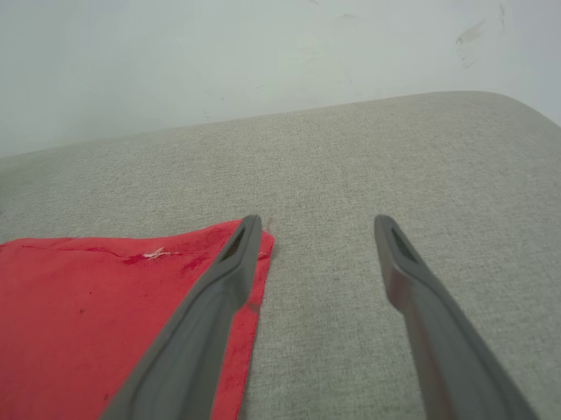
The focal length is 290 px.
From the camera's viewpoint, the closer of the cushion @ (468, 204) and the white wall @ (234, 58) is the cushion.
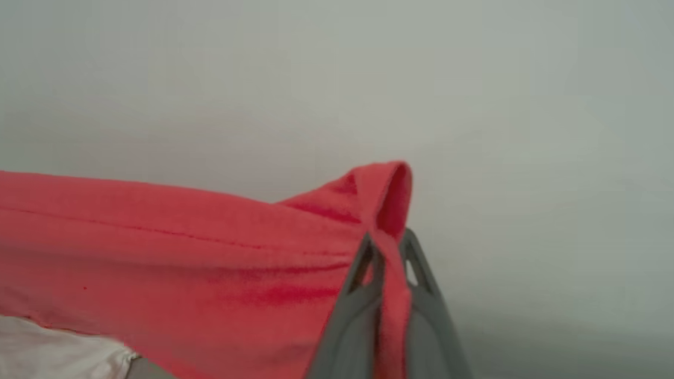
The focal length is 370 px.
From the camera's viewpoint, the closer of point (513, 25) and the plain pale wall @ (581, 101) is the plain pale wall @ (581, 101).
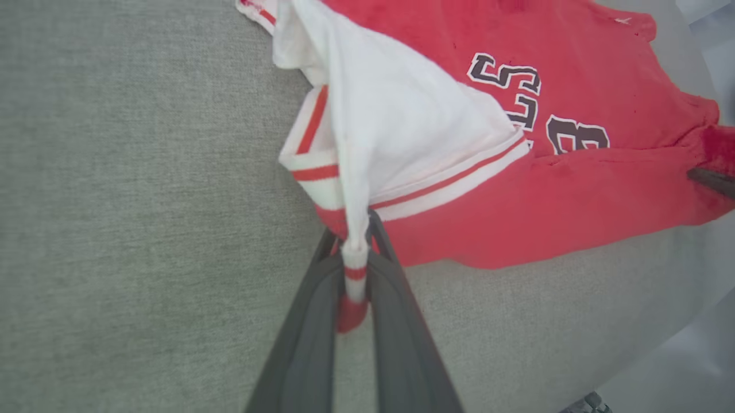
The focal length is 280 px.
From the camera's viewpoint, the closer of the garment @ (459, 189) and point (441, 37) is the garment @ (459, 189).
